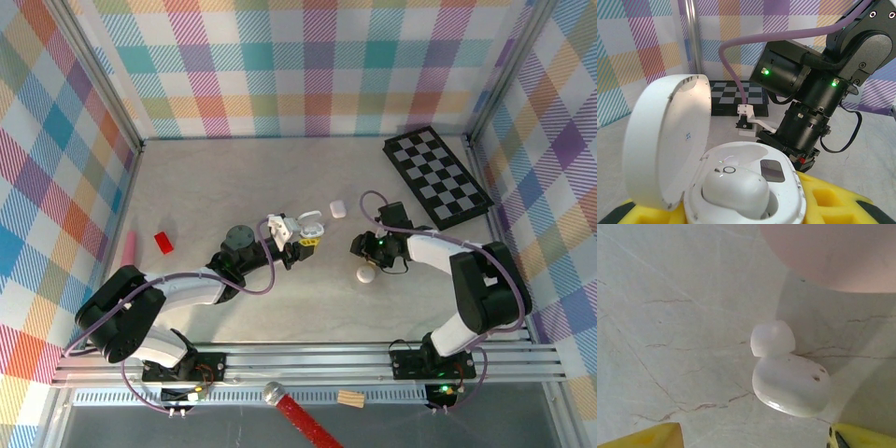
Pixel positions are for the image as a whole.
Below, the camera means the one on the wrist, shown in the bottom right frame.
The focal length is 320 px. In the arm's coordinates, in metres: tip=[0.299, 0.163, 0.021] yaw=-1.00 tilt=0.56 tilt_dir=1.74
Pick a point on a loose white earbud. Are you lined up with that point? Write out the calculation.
Loose white earbud: pixel (790, 382)
Spot straight below the gripper: (772, 420)
Offset right in the image ≈ 0.012 m
Offset up in the image ≈ 0.022 m
Image right, in the arm's axes = (cos(yaw), sin(yaw)) = (cos(-1.00), sin(-1.00)) = (0.540, -0.841)
Image up, in the arm's axes = (-sin(yaw), cos(yaw)) = (0.841, 0.540)
Move = offset right × image right + offset up × image up = 0.012 × (0.540, -0.841) + 0.022 × (0.841, 0.540) = (0.025, 0.002) m
New position = tip + move = (0.299, 0.163) + (0.025, 0.002) = (0.324, 0.165) m
Distance to move = √(0.025² + 0.002²) = 0.025 m
Lined up (within 0.02 m)? 0.025 ≥ 0.02, so no
